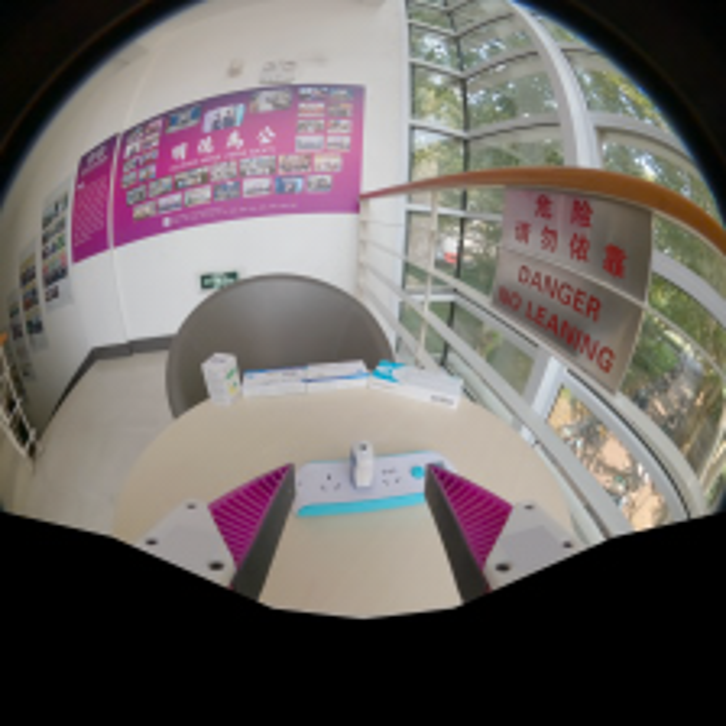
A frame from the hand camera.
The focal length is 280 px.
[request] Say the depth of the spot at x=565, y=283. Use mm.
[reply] 410
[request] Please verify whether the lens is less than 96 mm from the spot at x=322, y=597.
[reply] no
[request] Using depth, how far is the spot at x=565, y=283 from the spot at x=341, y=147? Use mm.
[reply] 2009
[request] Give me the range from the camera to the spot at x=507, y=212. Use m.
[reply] 0.526
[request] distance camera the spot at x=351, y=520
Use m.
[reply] 0.275
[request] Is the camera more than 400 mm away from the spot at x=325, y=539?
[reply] no
